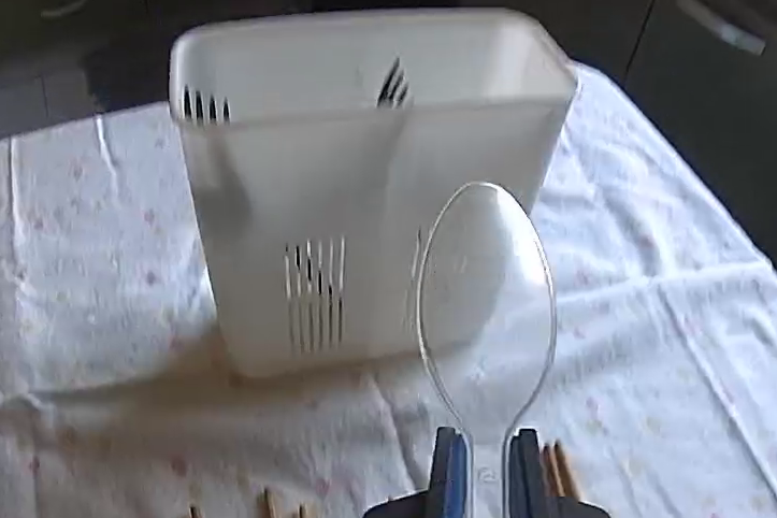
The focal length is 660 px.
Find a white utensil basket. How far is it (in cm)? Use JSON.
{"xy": [317, 188], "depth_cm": 23.4}
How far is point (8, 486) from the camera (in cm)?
24.8
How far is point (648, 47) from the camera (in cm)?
80.6
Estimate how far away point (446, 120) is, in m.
0.23
